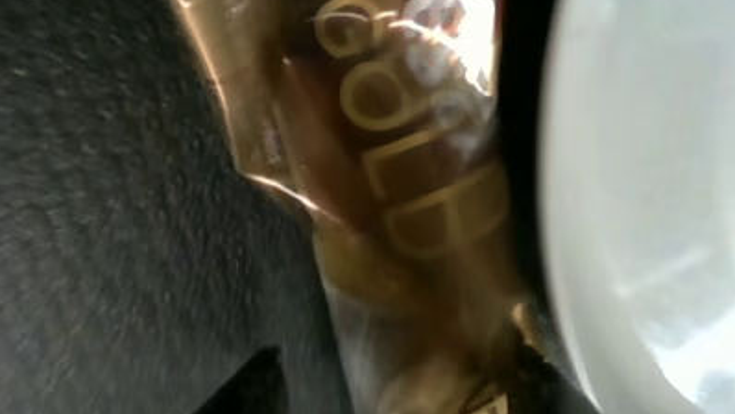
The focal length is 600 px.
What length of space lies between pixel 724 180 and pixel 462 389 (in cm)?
5.8

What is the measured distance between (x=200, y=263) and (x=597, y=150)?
67 mm

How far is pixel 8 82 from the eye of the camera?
0.091 m

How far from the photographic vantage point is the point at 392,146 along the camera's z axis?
2.97 inches

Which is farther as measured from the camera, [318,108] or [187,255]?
[187,255]

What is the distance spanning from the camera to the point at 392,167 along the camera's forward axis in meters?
0.076

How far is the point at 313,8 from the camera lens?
73mm

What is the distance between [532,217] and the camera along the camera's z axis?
0.096m

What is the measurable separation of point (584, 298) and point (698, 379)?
3.4 centimetres

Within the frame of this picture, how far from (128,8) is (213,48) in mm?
19

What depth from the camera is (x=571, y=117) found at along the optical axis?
3.52 inches

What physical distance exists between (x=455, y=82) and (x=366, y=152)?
0.047 ft

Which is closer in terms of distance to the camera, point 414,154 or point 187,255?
point 414,154

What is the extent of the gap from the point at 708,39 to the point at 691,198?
27 mm

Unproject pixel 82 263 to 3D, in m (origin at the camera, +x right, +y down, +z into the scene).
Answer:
(-0.046, 0.009, 0.100)

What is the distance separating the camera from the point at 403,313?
8.3cm

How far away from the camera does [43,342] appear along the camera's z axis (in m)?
0.104

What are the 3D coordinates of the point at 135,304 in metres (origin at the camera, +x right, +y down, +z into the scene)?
(-0.038, 0.016, 0.103)

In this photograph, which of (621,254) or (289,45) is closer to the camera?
(289,45)

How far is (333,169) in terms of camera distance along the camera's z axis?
7.8cm

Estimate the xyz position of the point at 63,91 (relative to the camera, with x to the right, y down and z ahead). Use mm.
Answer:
(-46, -17, 92)
